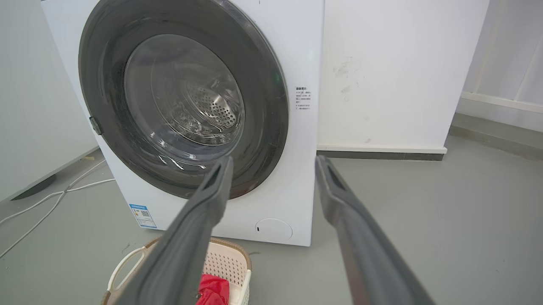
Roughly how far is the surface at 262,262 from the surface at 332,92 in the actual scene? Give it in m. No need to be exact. 0.79m
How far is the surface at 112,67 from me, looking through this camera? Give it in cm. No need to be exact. 46cm
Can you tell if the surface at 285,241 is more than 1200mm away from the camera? No
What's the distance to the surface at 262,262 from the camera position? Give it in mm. 652mm
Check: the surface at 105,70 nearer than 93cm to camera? Yes
